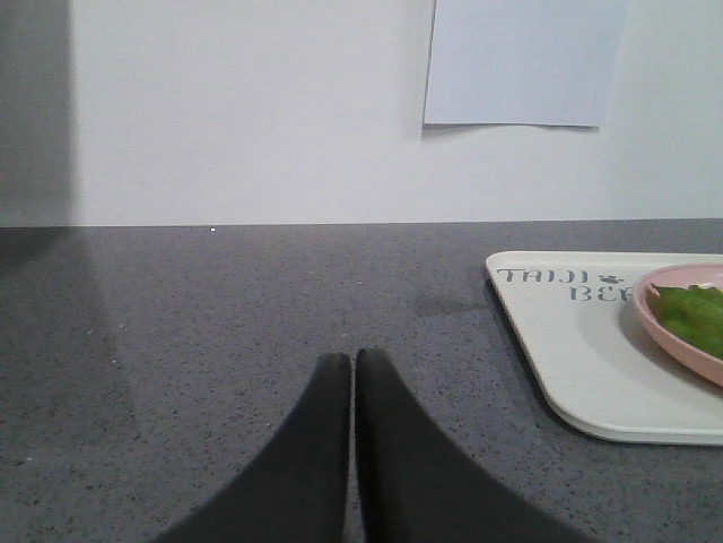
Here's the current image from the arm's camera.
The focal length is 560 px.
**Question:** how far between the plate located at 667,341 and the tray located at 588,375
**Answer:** 0.055 m

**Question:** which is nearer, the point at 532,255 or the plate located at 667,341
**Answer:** the plate located at 667,341

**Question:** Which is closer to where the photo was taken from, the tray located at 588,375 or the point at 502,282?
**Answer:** the tray located at 588,375

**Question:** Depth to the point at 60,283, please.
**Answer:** 0.498 m

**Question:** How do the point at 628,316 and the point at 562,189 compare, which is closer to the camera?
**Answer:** the point at 628,316

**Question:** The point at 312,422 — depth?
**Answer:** 0.086 m

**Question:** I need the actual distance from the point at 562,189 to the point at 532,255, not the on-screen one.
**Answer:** 0.173 m

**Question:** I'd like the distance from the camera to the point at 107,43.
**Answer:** 0.600 m

